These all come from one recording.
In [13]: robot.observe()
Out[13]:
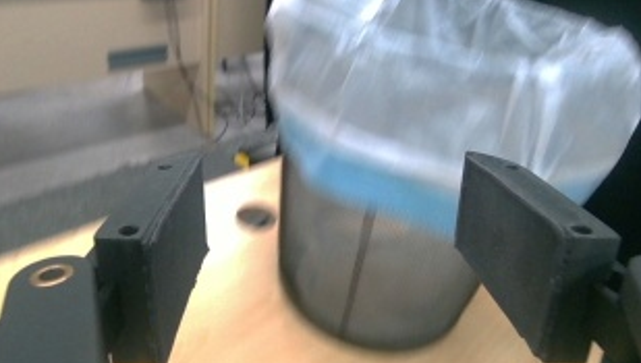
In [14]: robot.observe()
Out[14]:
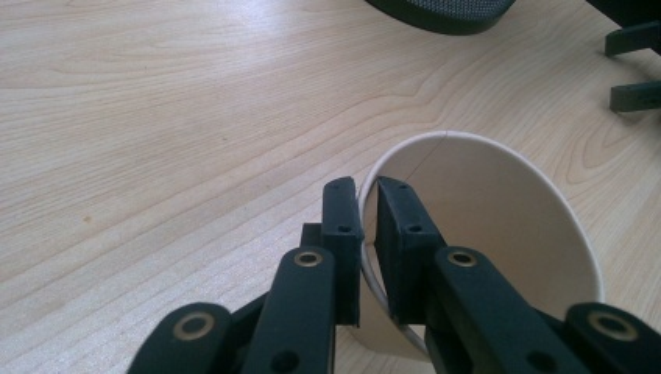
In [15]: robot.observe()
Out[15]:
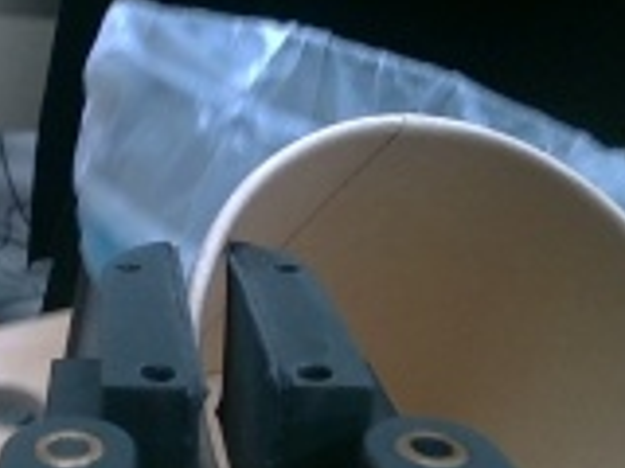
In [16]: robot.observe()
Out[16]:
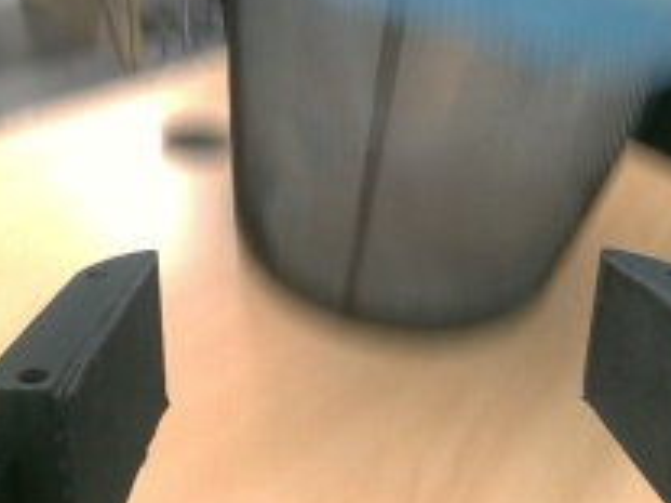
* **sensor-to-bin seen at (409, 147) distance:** 27.8cm
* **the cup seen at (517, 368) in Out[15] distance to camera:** 18.9cm
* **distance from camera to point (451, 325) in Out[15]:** 19.1cm
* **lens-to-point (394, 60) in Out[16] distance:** 25.5cm
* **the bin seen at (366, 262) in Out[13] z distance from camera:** 34.4cm
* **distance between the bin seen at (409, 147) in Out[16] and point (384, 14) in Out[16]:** 5.4cm
